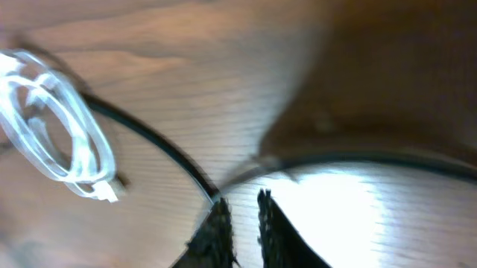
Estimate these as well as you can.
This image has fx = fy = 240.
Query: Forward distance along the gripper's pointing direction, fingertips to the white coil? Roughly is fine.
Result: 84mm
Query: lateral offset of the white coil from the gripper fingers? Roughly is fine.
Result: 123mm to the left
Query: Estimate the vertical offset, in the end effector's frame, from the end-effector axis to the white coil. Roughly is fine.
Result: 28mm up
